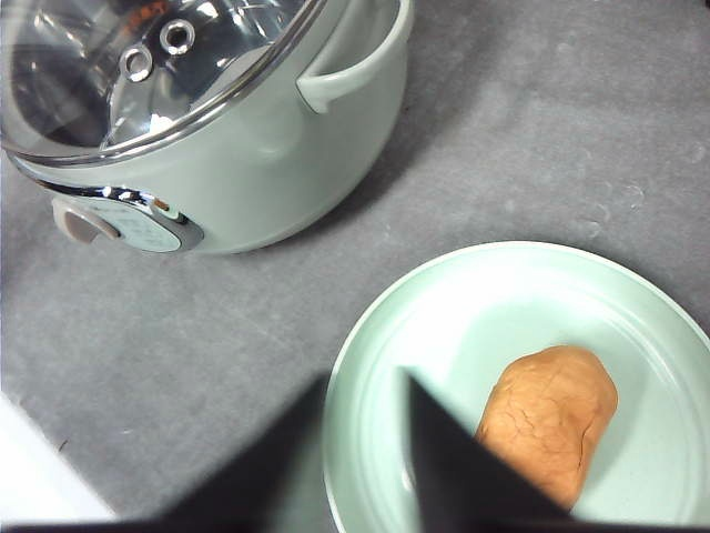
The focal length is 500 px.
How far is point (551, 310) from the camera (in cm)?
27.9
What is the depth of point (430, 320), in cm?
29.4
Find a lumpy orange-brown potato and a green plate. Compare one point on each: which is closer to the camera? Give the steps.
Lumpy orange-brown potato: at (550, 405), depth ≈ 21.6 cm
Green plate: at (484, 305), depth ≈ 28.9 cm
Comparison: 21.6 < 28.9
Closer to the camera: lumpy orange-brown potato
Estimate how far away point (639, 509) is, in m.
0.239
